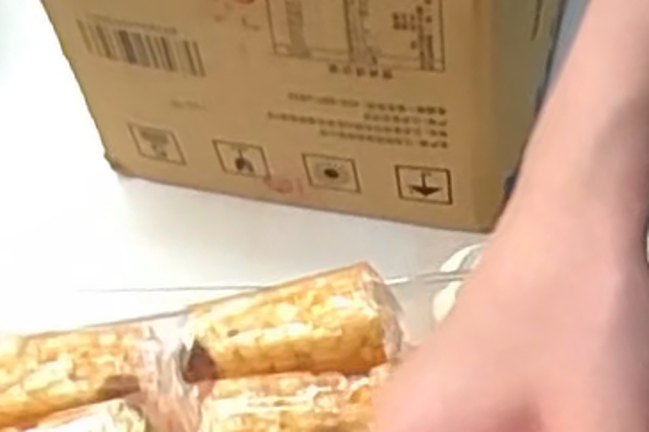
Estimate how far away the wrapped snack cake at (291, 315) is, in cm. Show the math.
Edges: (180, 364), (396, 310)
Actual size: about 8.5 cm
Size in the image = sqrt((396 - 180)^2 + (364 - 310)^2) = 223 px
Focal length: about 1070 px
Depth = focal length * actual size / size in the image = 1070 * 8.5 / 223 = 40.8 cm
